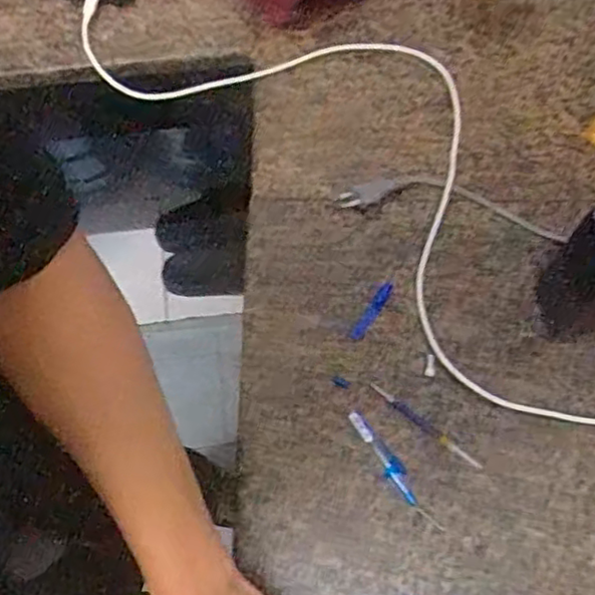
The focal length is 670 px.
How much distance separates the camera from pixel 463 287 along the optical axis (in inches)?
22.19

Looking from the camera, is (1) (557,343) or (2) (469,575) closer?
(2) (469,575)

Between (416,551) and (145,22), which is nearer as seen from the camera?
(416,551)

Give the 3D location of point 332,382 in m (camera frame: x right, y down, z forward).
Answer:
(0.028, 0.069, 0.537)

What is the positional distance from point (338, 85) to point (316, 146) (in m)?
0.066

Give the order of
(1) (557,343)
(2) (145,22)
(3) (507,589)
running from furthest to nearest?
(2) (145,22) → (1) (557,343) → (3) (507,589)

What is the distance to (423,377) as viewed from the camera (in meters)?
0.534

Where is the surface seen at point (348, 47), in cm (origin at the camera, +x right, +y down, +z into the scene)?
(4.9, -23.4, 65.1)

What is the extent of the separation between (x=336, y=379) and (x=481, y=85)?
0.315 m

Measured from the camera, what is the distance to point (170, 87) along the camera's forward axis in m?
0.662

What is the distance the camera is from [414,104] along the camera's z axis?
0.635m

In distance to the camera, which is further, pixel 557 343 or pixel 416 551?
pixel 557 343

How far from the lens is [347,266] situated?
22.74 inches

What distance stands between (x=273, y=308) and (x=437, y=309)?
0.137 meters

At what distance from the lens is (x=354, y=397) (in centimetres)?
53.0

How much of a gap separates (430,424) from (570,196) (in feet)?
0.790

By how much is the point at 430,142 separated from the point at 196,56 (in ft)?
0.793

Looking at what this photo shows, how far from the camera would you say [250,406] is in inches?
21.25

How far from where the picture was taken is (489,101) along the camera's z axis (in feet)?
2.095

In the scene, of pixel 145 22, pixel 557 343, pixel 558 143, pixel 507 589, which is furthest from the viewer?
pixel 145 22

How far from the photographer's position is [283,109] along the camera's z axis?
642 millimetres

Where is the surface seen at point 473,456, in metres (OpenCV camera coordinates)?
(0.137, 0.123, 0.510)

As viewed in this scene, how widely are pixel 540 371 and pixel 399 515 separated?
16.1 centimetres
